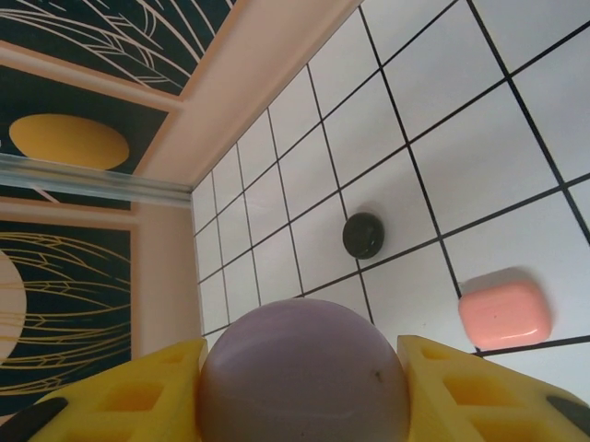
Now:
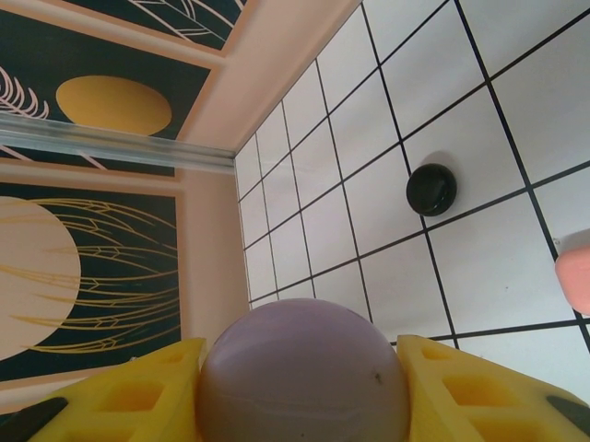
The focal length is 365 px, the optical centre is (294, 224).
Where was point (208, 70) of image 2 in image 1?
[166, 113]
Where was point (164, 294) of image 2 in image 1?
[115, 329]
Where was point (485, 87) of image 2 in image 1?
[405, 148]
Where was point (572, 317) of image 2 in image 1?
[474, 350]
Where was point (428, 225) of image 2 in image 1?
[361, 266]
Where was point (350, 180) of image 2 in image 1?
[296, 222]
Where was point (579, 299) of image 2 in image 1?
[478, 335]
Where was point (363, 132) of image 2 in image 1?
[308, 178]
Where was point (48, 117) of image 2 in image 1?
[1, 151]
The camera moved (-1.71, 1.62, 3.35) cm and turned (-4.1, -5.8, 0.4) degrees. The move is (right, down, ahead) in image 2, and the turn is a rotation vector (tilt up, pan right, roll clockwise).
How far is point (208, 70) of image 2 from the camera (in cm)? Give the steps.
Same point in image 1: (166, 113)
Lens distortion: small
Without the rotation = (166, 113) rotated by (4.1, 5.8, -0.4) degrees = (203, 88)
Shift in y = 88 - 70 = 18 px
Pixels from centre = 88 - 224 = -136 px
Depth = (focal length * move down - pixels from centre * move ahead) / shift = (365 * 1.62 - (-136) * 3.35) / 18 = (591.3 - (-455.6)) / 18 = 1046.9 / 18 = 58.2 cm
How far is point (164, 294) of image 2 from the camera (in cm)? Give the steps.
Same point in image 1: (115, 329)
Lens distortion: small
Without the rotation = (115, 329) rotated by (4.1, 5.8, -0.4) degrees = (162, 298)
Shift in y = 298 - 294 = 4 px, too small to triangulate
Depth ~ 66.5 cm
